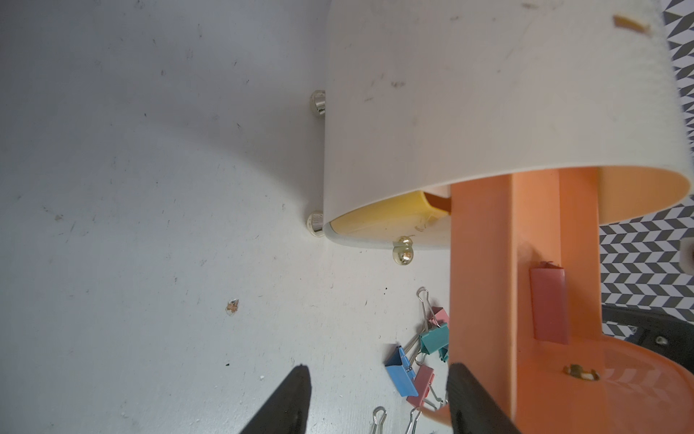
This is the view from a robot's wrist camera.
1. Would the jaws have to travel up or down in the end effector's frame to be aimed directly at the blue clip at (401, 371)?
down
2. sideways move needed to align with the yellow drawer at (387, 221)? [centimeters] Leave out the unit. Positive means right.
1.2
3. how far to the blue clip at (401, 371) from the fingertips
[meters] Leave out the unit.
0.238
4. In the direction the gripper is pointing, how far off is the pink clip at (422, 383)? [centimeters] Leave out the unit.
15.2
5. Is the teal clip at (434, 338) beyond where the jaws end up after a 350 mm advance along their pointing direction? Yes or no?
No.
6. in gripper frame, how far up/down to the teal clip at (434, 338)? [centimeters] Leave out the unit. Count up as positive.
-19.8
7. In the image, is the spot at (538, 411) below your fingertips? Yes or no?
Yes.
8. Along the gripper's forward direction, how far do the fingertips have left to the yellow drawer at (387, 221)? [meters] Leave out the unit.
0.063
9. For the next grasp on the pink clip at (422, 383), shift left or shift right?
right
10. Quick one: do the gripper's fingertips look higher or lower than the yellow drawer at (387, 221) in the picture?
Lower.
